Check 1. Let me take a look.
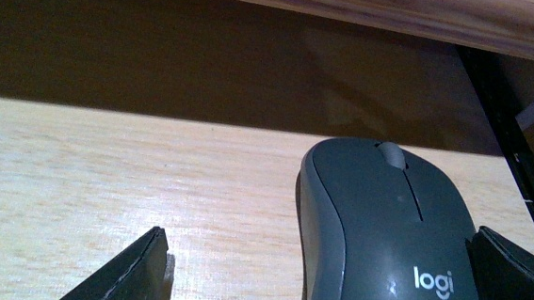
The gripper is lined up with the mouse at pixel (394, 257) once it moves 0.021 m right and 0.002 m down.
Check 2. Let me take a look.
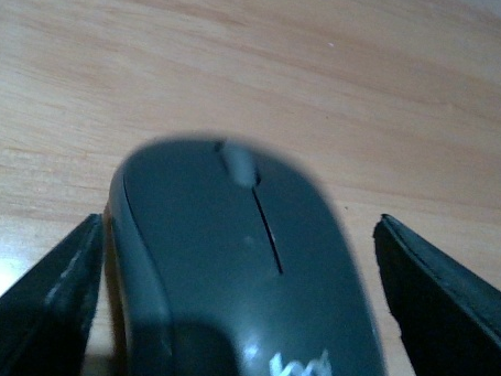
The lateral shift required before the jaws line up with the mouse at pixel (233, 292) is 0.001 m left.
